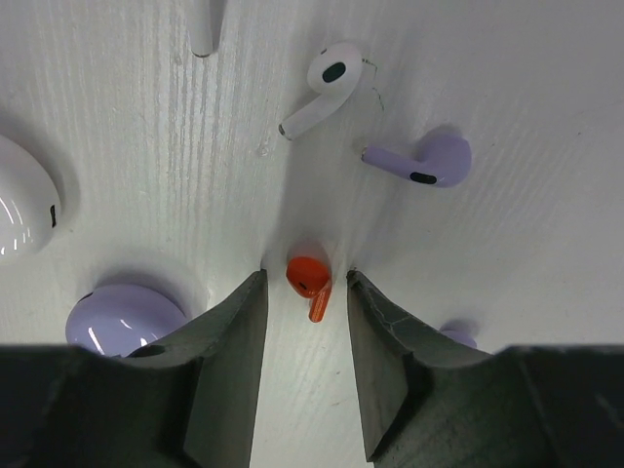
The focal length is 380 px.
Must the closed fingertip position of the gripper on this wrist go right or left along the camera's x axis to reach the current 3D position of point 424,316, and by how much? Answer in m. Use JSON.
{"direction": "right", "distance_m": 0.049}

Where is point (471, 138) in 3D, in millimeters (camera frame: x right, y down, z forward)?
(50, -30, 119)

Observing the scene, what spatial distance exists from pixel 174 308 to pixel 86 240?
42mm

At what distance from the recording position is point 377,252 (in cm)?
14.4

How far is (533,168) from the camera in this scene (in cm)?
12.4

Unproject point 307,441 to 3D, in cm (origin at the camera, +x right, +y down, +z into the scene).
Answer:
(-0.2, 11.8, 21.6)

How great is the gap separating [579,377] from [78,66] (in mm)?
137

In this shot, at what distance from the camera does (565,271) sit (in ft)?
0.48

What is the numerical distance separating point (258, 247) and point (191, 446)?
3.47 inches

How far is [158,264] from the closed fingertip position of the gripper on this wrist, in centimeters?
5.9

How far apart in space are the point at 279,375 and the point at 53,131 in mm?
138

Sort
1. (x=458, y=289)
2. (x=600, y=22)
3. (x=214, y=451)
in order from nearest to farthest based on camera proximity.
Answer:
(x=214, y=451) → (x=600, y=22) → (x=458, y=289)

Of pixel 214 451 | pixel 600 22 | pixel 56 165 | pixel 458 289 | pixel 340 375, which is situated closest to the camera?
pixel 214 451

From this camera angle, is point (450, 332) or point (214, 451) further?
point (450, 332)

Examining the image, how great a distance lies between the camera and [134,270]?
15.2 centimetres

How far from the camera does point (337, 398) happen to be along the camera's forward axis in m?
0.19

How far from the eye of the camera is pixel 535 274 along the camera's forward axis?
147mm

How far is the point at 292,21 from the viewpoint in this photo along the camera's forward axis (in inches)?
4.08

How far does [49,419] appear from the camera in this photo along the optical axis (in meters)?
0.03

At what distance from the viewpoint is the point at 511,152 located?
121 mm

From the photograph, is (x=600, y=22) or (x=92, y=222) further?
(x=92, y=222)

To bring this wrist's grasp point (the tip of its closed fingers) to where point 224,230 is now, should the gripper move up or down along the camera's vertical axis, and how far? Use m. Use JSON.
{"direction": "up", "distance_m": 0.019}

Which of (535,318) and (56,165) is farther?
(535,318)

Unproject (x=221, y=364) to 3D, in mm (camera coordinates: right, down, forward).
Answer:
(-17, 24, 71)

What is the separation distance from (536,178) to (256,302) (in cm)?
10.0

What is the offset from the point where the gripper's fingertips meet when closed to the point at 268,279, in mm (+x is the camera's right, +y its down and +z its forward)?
(-16, 1, 3)

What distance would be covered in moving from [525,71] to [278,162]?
78mm
